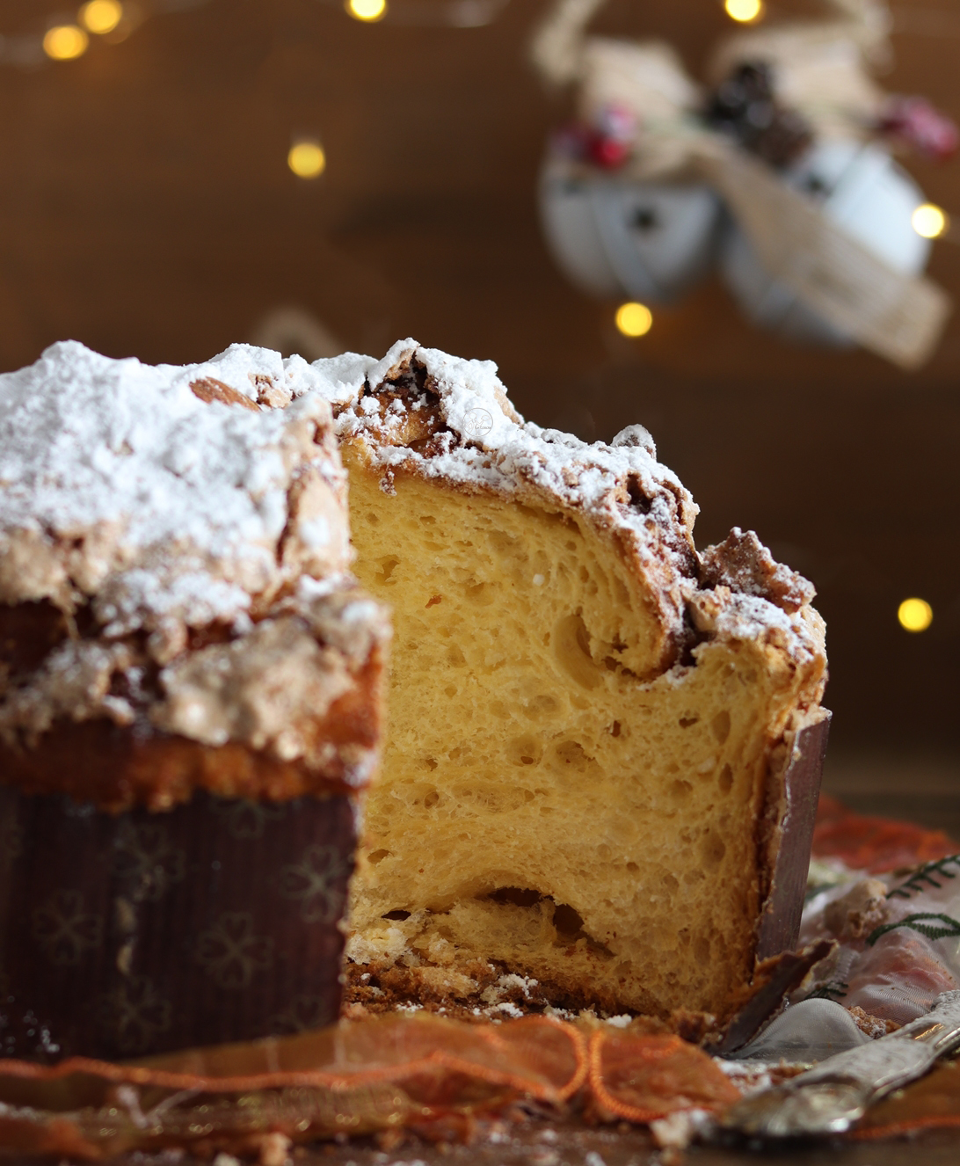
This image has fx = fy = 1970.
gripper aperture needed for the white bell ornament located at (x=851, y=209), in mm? 55 millimetres
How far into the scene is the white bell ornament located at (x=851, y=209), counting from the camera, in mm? 506 millimetres
